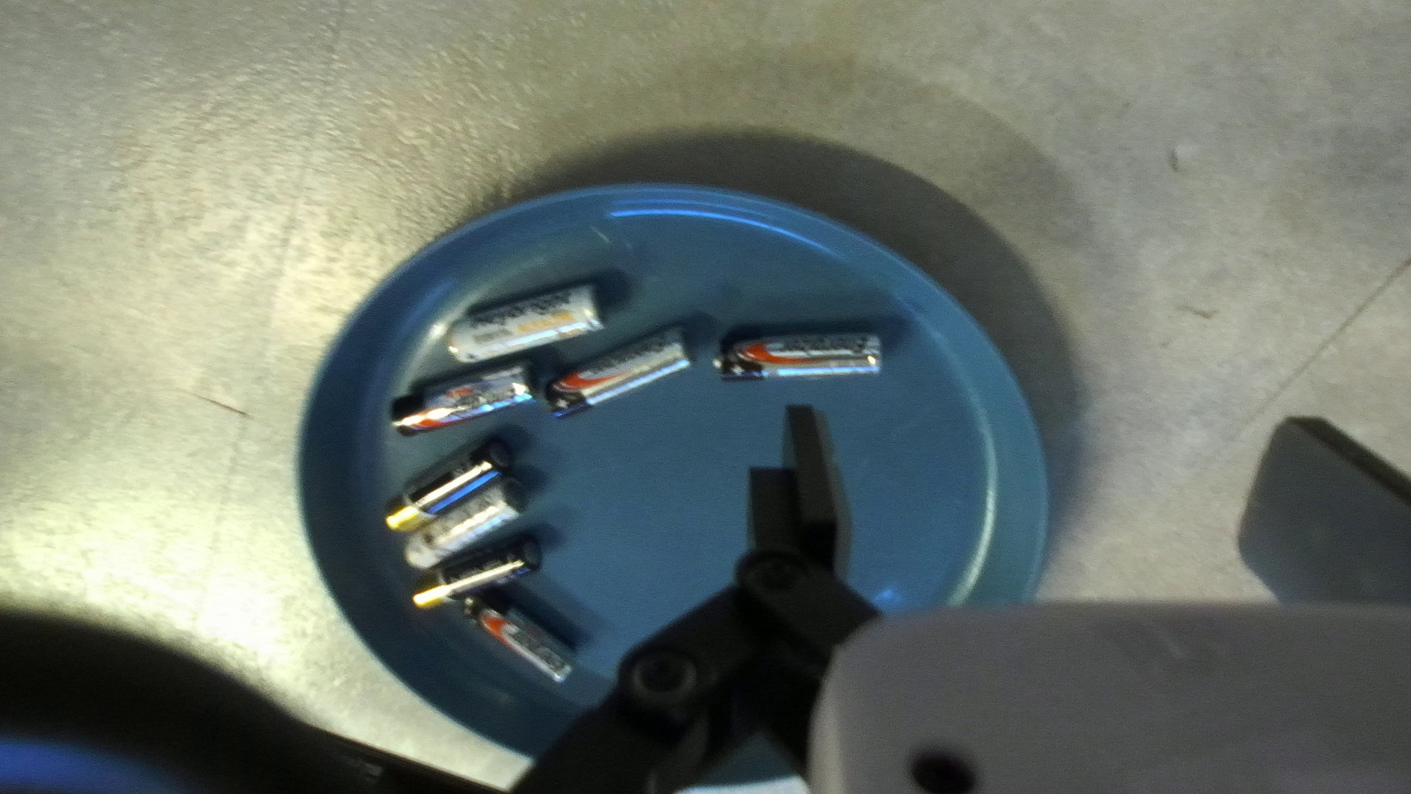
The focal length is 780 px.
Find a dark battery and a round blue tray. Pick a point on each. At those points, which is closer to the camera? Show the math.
Dark battery: pixel (478, 464), depth: about 26.4 cm
Round blue tray: pixel (717, 260), depth: about 23.5 cm
Comparison: 23.5 < 26.4
Answer: round blue tray
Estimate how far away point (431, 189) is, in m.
0.23
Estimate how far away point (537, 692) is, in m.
0.33
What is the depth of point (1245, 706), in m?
0.07
